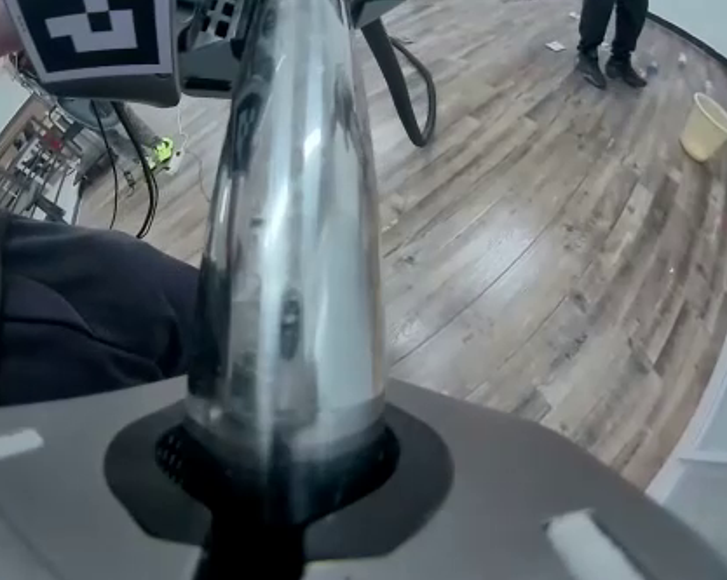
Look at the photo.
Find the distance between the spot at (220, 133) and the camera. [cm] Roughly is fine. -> 137
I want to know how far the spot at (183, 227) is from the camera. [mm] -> 1123
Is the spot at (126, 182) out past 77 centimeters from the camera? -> Yes.
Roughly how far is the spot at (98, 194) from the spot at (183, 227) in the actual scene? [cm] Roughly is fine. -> 148
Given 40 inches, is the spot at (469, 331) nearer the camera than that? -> Yes.
